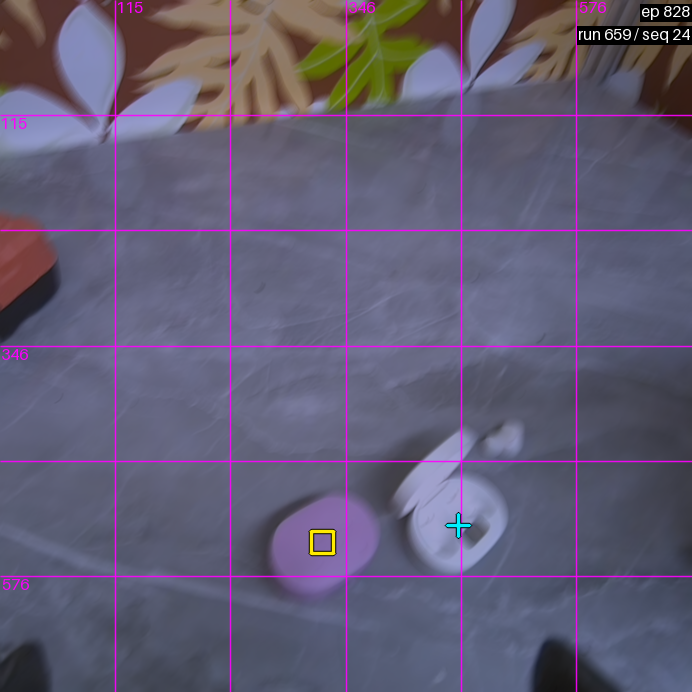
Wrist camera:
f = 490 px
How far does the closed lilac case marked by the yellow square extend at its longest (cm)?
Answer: approximately 6.1 centimetres
